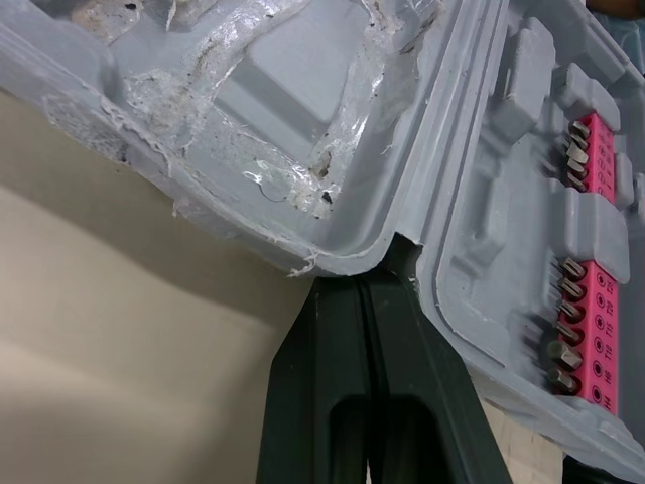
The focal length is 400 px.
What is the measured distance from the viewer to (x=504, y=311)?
0.120 m

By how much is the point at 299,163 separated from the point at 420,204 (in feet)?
0.107

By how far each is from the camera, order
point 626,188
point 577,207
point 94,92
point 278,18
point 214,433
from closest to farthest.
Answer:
point 94,92 → point 214,433 → point 278,18 → point 577,207 → point 626,188

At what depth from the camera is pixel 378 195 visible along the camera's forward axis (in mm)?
93

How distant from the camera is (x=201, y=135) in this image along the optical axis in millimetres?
91

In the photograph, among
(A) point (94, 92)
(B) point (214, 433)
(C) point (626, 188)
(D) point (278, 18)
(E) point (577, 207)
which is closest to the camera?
(A) point (94, 92)

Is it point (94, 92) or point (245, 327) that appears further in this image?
point (245, 327)

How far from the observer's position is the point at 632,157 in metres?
0.192

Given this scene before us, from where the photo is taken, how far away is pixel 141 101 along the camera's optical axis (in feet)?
0.290

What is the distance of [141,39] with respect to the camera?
8.9 cm

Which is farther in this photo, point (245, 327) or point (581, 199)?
point (581, 199)

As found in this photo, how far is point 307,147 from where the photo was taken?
4.18 inches

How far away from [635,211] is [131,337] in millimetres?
196

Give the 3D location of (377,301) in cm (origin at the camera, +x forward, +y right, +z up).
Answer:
(7.2, 1.0, -1.1)

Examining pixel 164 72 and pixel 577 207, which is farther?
pixel 577 207

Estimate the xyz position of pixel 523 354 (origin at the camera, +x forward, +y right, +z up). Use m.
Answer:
(0.118, 0.061, -0.034)

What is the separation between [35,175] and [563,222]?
0.512 feet

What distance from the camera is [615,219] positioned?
145mm

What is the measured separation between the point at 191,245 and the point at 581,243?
0.414ft

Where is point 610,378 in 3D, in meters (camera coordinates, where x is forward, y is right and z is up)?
(0.118, 0.088, -0.041)

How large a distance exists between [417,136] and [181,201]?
64mm

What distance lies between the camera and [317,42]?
0.391 ft

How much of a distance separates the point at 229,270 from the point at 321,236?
0.079 feet
